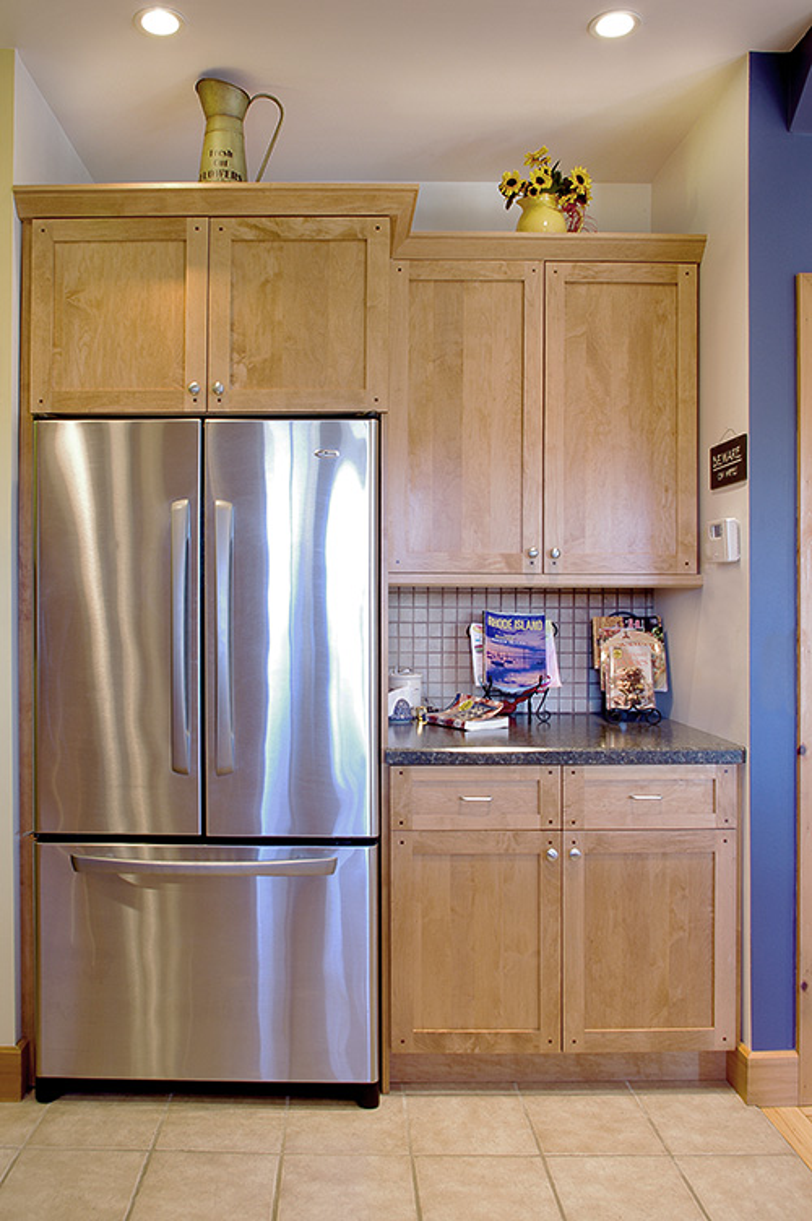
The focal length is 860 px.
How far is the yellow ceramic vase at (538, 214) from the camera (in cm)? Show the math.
Edges: (516, 226), (566, 226)
Physical size ≈ 15.1 cm
Size in pixels = 566 - 516 = 50 px
Distance from the camera = focal length × physical size / size in pixels = 860 × 15.1 / 50 = 259.7 cm
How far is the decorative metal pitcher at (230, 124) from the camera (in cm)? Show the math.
Edges: (221, 79), (221, 182)
Physical size ≈ 28.7 cm
Size in pixels = 182 - 79 = 103 px
Distance from the camera = focal length × physical size / size in pixels = 860 × 28.7 / 103 = 239.6 cm
